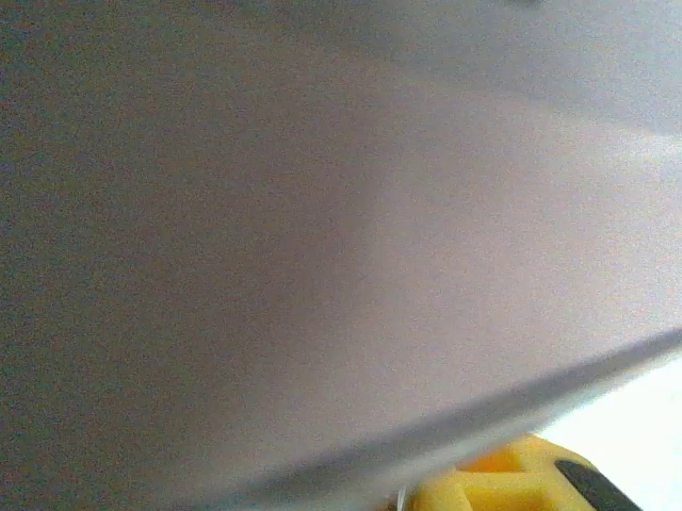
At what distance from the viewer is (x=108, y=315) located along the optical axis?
9.3 centimetres

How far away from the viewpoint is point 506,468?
0.204ft

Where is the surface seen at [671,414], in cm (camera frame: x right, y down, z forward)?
(22.6, 10.4, 27.7)

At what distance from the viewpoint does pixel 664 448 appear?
27.8 cm

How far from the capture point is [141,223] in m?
0.10

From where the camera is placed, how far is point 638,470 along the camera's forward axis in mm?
260

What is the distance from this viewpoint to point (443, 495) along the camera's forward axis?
0.189 feet

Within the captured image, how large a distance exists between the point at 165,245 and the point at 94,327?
0.93 inches

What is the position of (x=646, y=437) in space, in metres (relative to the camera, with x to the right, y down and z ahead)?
(0.195, 0.111, 0.258)

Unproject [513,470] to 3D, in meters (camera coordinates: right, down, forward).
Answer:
(0.027, 0.031, 0.062)

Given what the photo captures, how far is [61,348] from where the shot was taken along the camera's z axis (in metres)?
0.09

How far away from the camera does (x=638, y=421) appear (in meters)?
0.25

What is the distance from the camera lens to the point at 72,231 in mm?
90

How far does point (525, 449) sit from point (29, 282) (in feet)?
0.33
